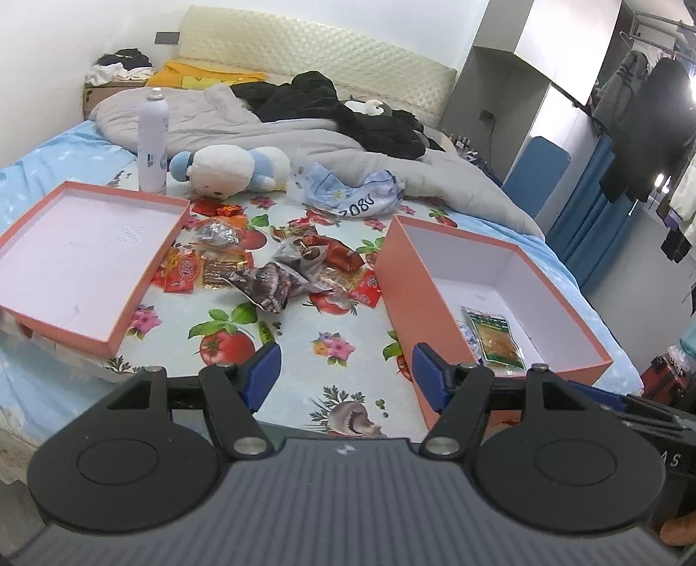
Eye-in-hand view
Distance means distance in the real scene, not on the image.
the point at (363,117)–the point at (359,338) distance:
87.3 centimetres
distance from camera to the point at (272,121):
88.8 centimetres
distance camera to the point at (253,17):
143.5 centimetres
the point at (108,102) range from camera:
79.5 centimetres
